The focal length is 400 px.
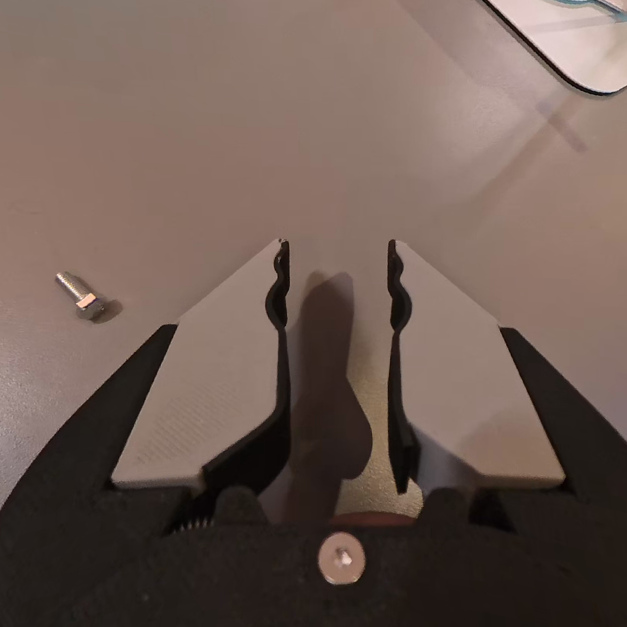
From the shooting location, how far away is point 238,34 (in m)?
0.213

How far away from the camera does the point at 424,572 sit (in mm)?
50

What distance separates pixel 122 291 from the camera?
0.160 metres

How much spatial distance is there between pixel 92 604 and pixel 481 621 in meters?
0.044

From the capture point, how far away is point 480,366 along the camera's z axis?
0.082 meters

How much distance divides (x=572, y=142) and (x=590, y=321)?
4.65 inches

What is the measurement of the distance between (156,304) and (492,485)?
0.135 metres

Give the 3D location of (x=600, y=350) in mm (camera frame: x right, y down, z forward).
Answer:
(136, 17, 184)

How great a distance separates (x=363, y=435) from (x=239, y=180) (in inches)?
4.85

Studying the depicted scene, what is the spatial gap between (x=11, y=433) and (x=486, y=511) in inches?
5.76

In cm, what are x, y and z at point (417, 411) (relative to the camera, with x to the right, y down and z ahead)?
(1.9, 1.7, 7.4)

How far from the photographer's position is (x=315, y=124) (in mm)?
201

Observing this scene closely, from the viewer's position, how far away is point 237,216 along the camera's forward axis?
178 millimetres

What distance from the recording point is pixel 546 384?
0.077 meters

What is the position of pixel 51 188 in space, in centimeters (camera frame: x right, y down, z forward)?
(-10.7, -5.2, 16.9)

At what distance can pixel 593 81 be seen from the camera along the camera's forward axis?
245 mm

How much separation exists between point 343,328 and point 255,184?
7.9 cm

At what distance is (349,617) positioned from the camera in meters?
0.048
